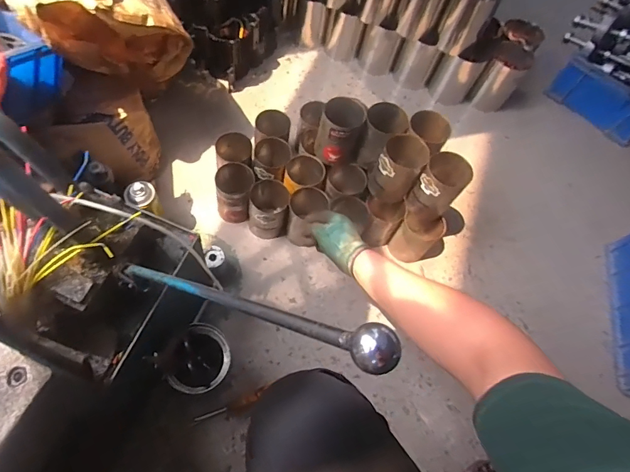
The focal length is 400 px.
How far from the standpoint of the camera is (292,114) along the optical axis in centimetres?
123.8

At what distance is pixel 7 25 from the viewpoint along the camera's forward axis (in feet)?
2.410

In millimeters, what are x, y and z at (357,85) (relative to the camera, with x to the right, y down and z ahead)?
(129, -475, 1299)

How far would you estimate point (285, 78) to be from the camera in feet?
4.164

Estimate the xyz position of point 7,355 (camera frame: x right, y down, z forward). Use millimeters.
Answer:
(-328, 128, 396)

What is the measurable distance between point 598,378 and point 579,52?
94.6cm

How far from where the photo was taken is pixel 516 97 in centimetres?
132.9

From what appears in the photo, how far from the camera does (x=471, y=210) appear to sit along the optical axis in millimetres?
1133

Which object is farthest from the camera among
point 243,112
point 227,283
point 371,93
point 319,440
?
point 371,93

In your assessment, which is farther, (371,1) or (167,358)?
(371,1)

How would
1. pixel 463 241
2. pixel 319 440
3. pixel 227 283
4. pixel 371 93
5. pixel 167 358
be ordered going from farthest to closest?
pixel 371 93, pixel 463 241, pixel 227 283, pixel 167 358, pixel 319 440

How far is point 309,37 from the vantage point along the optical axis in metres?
1.334

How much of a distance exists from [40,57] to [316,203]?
25.21 inches

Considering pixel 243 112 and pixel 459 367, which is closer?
pixel 459 367

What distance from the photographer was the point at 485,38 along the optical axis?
3.893ft

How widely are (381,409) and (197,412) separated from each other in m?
0.379

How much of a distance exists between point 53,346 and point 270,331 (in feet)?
1.578

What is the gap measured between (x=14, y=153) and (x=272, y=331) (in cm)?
60.9

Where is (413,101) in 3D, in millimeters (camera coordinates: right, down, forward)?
(302, -420, 1311)

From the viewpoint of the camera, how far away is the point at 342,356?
0.889 meters

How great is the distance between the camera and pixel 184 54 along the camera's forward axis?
0.881 metres

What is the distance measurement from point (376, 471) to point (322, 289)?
0.604 m

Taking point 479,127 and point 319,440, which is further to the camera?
point 479,127
